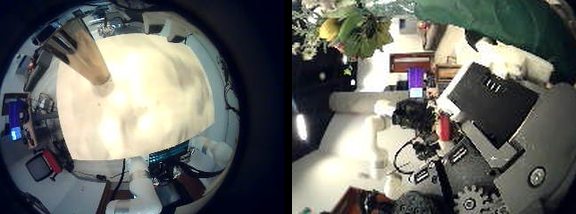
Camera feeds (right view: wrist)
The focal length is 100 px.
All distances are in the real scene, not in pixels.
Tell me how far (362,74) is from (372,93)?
6.825ft

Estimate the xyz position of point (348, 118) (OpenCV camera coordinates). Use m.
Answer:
(-2.359, 0.407, 2.316)

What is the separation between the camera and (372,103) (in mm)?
2387

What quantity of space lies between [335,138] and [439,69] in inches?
114.83

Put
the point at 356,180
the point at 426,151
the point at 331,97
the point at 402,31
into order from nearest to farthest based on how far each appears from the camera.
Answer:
1. the point at 426,151
2. the point at 356,180
3. the point at 331,97
4. the point at 402,31

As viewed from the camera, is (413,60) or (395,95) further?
(413,60)

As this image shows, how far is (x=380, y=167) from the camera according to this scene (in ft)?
1.30

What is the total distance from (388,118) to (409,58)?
4234 millimetres

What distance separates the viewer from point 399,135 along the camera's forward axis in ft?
7.83

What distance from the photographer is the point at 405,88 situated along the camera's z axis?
3.61 meters

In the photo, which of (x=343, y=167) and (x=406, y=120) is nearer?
(x=406, y=120)

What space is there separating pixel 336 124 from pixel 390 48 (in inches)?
142.33

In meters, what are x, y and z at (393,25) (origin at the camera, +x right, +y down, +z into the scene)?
(-1.630, -3.682, 3.569)

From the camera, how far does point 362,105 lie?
233.8cm

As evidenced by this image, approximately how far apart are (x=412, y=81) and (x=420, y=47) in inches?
107.15

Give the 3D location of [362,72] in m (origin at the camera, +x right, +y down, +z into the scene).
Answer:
(-2.953, -1.469, 3.541)

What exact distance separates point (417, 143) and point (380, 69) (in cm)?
427.0

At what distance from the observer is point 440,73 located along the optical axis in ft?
1.69

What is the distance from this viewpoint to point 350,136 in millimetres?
1944

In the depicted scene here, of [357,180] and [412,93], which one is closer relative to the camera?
[357,180]

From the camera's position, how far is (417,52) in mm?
4022

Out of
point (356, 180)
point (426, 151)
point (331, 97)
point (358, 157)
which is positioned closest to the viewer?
point (426, 151)

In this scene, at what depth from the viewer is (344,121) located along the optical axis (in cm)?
221.1
